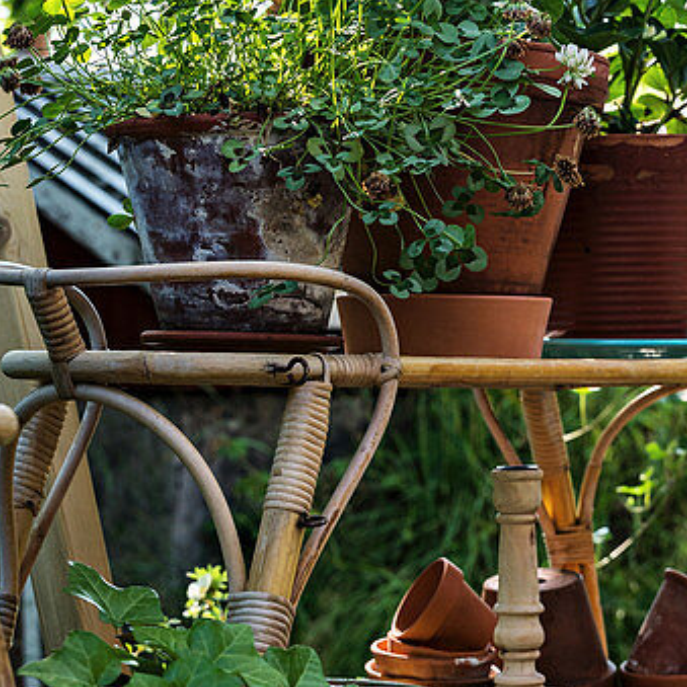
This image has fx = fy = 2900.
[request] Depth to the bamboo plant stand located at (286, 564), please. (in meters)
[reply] Roughly 1.815 meters.
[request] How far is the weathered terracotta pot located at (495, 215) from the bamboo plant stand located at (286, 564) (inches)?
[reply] I get 12.7 inches.
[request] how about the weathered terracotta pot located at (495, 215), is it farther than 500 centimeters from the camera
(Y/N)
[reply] N
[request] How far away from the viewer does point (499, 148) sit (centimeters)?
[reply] Maybe 197.2 centimeters.
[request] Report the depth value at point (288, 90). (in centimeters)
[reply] It's about 184.5 centimeters away.
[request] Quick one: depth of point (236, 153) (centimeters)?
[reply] Its depth is about 184.1 centimeters.
